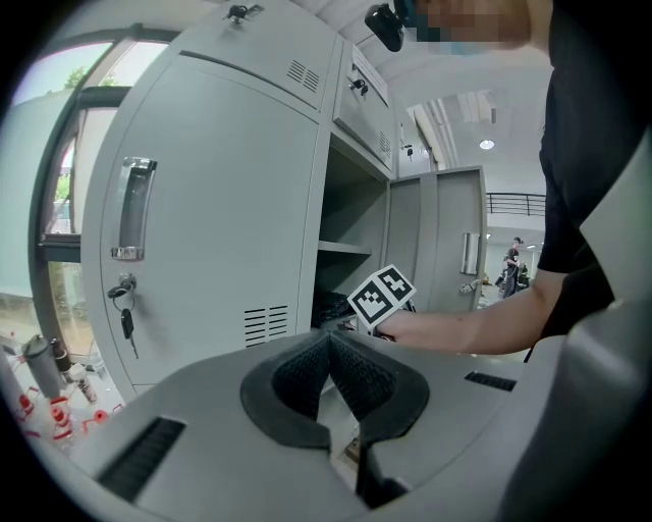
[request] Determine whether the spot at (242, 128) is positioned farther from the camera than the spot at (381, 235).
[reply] No
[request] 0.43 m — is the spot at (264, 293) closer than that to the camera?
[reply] Yes
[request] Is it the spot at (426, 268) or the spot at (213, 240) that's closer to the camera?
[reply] The spot at (213, 240)
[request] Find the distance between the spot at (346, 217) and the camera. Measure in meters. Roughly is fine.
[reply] About 0.57 m
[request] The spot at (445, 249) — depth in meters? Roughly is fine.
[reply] About 0.32 m
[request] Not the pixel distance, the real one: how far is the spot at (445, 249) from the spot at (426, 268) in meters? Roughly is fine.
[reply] About 0.07 m
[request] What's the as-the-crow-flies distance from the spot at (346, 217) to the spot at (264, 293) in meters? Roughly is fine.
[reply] About 0.45 m
